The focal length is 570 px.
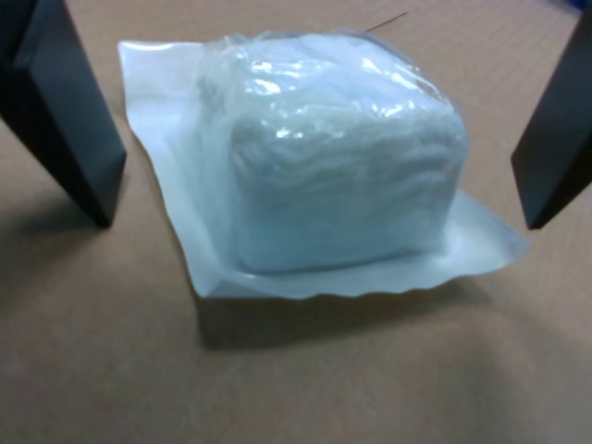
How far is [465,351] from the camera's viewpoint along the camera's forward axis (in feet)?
0.370

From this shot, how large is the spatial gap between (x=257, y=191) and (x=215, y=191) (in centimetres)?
1.4

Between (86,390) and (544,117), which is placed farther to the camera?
(544,117)

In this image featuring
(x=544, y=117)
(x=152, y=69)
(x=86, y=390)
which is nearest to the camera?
(x=86, y=390)

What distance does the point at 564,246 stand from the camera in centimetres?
15.3

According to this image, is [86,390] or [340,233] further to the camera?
[340,233]

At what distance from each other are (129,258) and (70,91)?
31 mm

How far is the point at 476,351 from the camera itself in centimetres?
11.3

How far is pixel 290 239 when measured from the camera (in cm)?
10.6

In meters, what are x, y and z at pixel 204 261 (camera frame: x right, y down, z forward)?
(-0.018, 0.008, 0.108)

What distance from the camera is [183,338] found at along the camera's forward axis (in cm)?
9.6

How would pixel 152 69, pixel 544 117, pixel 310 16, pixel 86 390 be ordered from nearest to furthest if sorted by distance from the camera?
pixel 86 390 < pixel 544 117 < pixel 152 69 < pixel 310 16

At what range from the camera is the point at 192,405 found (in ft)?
0.287

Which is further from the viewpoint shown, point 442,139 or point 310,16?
point 310,16

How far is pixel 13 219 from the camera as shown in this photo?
0.345 ft

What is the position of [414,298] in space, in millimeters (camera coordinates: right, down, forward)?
(24, 16, 120)

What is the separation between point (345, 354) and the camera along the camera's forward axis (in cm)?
10.3

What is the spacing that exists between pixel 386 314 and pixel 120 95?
0.087 m

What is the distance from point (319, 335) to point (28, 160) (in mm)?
69

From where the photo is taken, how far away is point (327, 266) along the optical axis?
0.113m

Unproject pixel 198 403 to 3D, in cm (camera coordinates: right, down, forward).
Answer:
(-1.5, 2.8, 8.8)

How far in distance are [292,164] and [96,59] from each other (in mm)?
87

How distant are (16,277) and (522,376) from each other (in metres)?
0.094
